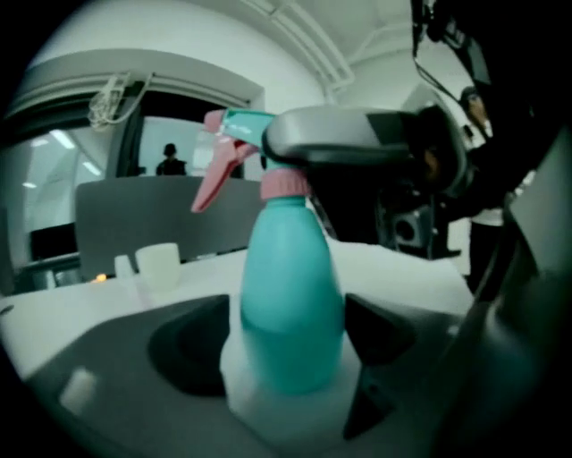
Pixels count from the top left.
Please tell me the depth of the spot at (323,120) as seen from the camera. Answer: about 6.4 cm
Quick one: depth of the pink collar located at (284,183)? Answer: about 8.6 cm
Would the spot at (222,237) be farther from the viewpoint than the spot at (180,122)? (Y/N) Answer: N
